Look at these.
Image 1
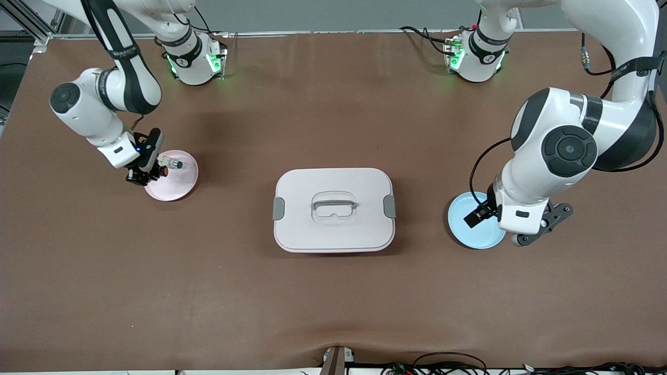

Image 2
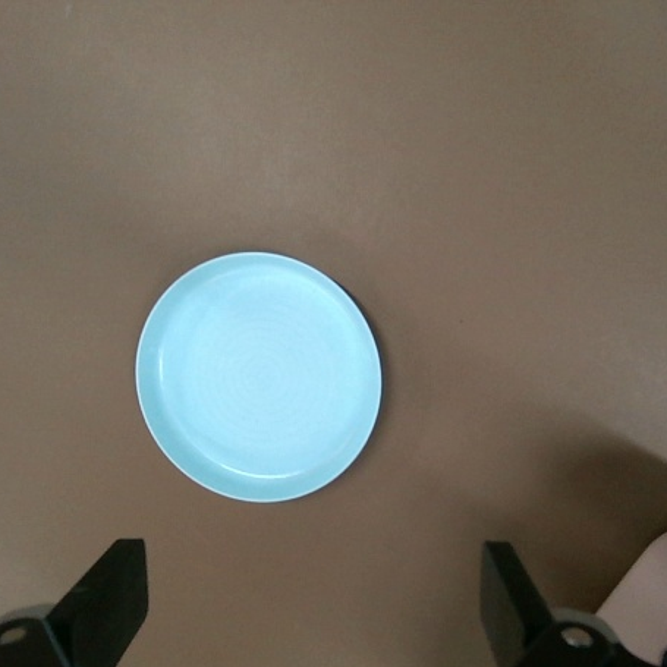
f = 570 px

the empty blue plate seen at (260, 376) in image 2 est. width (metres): 0.187
